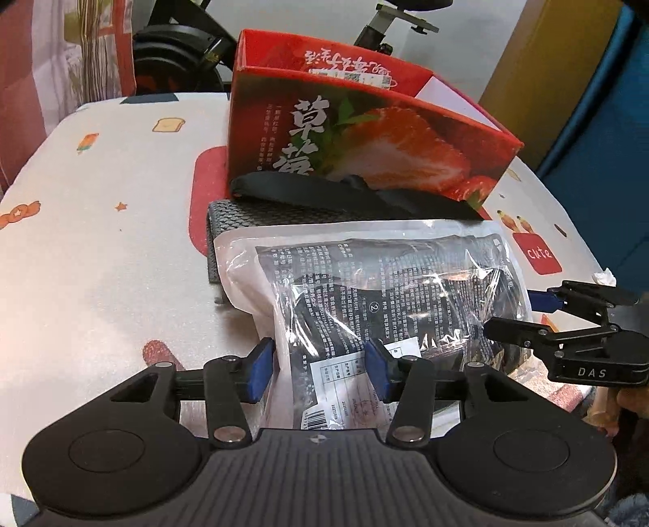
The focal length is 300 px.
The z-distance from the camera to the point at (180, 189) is 0.263 metres.
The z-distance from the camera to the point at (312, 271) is 0.151 metres.
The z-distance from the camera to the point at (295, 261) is 0.150 metres.
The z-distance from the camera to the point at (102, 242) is 0.205 metres.
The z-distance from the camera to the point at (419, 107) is 0.217 metres.
